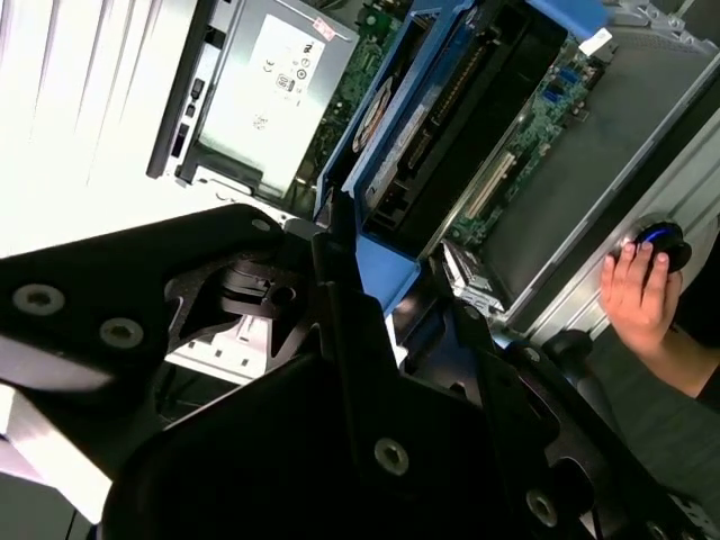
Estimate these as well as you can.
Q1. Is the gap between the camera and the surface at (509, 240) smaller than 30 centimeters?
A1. No

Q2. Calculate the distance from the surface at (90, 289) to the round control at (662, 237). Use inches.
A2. Around 25.0 inches, point to point.

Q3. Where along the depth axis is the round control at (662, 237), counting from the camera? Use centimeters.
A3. It's roughly 54.5 centimeters from the lens.

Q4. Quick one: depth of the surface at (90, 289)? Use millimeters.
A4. Looks like 70 millimeters.

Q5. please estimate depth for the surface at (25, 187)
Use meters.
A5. Looks like 0.500 meters.

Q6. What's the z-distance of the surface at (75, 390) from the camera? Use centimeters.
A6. It's 6.3 centimeters away.

